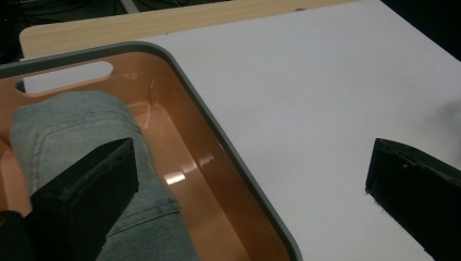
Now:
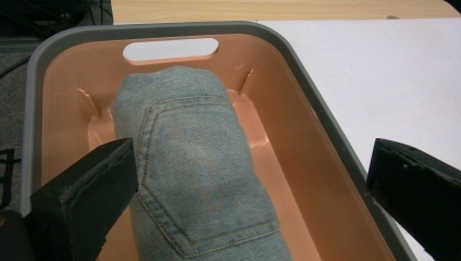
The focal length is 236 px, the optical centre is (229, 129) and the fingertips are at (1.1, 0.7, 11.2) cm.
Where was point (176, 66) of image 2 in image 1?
[63, 93]
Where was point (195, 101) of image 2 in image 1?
[80, 120]
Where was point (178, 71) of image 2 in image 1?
[65, 96]
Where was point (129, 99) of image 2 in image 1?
[20, 129]
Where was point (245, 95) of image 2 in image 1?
[157, 103]
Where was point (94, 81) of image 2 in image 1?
out of view
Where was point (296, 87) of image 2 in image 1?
[183, 90]
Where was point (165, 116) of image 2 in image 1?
[52, 138]
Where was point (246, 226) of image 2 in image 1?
[131, 214]
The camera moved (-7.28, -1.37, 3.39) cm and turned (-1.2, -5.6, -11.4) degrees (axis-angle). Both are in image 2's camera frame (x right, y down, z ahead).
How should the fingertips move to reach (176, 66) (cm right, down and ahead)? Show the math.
In image 1: (63, 93)
Lens distortion: small
With the camera's turn undone = (63, 93) rotated by (1.2, 5.6, 11.4) degrees = (105, 62)
Shift in x = 105 - 176 = -71 px
Pixels from centre = 105 - 229 = -124 px
Depth = (focal length · move right - pixels from centre · move ahead) / shift = (236 · (-7.28) - (-124) · 3.39) / (-71) = (-1718.08 - (-420.36)) / (-71) = -1297.72 / (-71) = 18.3 cm
Right of the camera = (x - centre x) · depth / focal length = (176 - 229) · 18.3 / 236 = -4.1 cm
Down from the camera = (y - centre y) · depth / focal length = (66 - 129) · 18.3 / 236 = -4.9 cm
Offset = (right, down, depth) - fingertips = (-4.1, -4.9, 18.3) - (1.1, 0.7, 11.2) = (-5.2, -5.6, 7.1) cm
Would the fingertips close on that exact spot? no
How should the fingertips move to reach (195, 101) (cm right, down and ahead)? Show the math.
In image 1: (80, 120)
Lens distortion: small
With the camera's turn undone = (80, 120) rotated by (1.2, 5.6, 11.4) degrees = (115, 90)
Shift in x = 115 - 195 = -80 px
Pixels from centre = 115 - 229 = -114 px
Depth = (focal length · move right - pixels from centre · move ahead) / shift = (236 · (-7.28) - (-114) · 3.39) / (-80) = (-1718.08 - (-386.46)) / (-80) = -1331.62 / (-80) = 16.6 cm
Right of the camera = (x - centre x) · depth / focal length = (195 - 229) · 16.6 / 236 = -2.4 cm
Down from the camera = (y - centre y) · depth / focal length = (101 - 129) · 16.6 / 236 = -2.0 cm
Offset = (right, down, depth) - fingertips = (-2.4, -2.0, 16.6) - (1.1, 0.7, 11.2) = (-3.5, -2.7, 5.4) cm
Would the fingertips close on that exact spot? no
